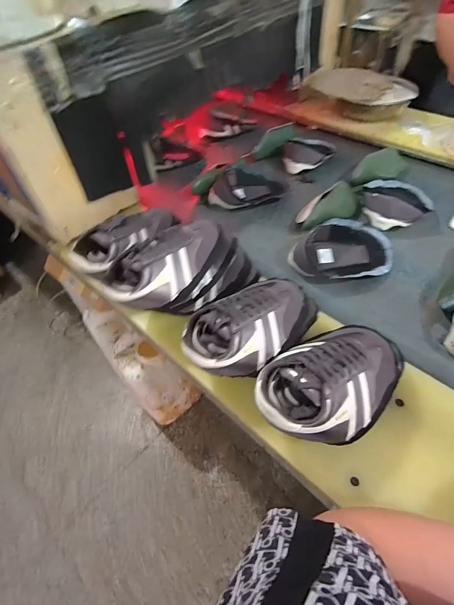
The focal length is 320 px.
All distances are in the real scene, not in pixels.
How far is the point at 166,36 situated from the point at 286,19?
1.763ft

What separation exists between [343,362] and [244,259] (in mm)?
334

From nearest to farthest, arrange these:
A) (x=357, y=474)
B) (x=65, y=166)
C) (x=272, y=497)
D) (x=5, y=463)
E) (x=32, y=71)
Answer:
(x=357, y=474)
(x=32, y=71)
(x=65, y=166)
(x=272, y=497)
(x=5, y=463)

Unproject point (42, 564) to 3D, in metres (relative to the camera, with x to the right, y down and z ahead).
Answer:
(-0.576, 0.819, 1.001)

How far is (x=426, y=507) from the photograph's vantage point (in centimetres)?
43.5

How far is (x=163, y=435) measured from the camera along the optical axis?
1224mm

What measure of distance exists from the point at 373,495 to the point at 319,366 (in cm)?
20.0

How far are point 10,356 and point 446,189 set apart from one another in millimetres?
1876

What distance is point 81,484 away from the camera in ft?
3.71

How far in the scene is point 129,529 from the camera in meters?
1.05

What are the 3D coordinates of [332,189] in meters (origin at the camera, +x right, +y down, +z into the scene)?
(0.295, -0.317, 0.896)

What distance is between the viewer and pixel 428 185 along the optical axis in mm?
1044

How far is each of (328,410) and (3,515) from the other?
1.27 m

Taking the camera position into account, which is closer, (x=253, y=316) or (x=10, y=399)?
(x=253, y=316)

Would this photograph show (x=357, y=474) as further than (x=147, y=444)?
No

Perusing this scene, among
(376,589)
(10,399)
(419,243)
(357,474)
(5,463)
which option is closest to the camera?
(376,589)

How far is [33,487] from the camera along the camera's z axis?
3.730ft

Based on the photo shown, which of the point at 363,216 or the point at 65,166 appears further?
the point at 363,216

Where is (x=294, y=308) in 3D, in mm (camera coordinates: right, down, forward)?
(115, 10, 543)

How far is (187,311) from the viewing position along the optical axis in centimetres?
61.4

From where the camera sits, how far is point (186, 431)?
1229 millimetres

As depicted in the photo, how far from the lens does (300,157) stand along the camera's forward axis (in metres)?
1.04

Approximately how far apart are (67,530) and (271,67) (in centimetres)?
170.1
